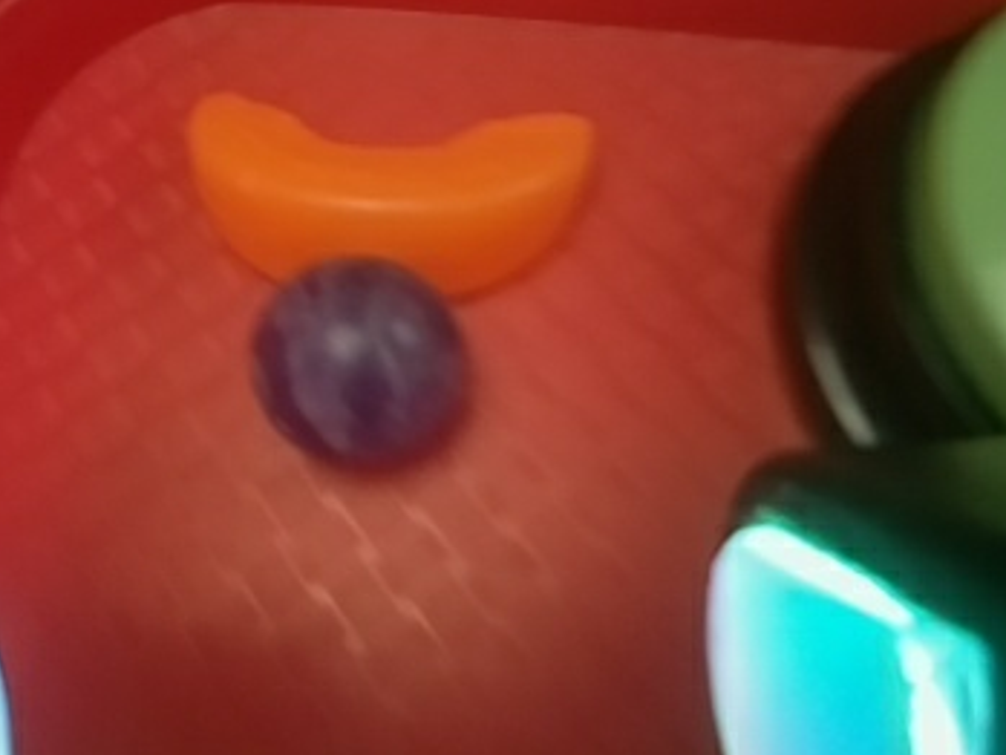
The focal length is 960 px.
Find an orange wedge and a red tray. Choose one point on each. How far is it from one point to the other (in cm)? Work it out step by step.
Orange wedge: pixel (468, 206), depth ≈ 13.0 cm
Red tray: pixel (321, 701), depth ≈ 12.0 cm
Difference across the image ≈ 6.7 cm
Depth difference = 13.0 - 12.0 = 1.0 cm
Total distance = sqrt(difference across the image^2 + depth difference^2) = sqrt(6.7^2 + 1.0^2) = 6.8 cm
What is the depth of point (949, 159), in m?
0.10
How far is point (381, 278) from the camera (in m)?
0.12
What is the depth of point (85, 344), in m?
0.14
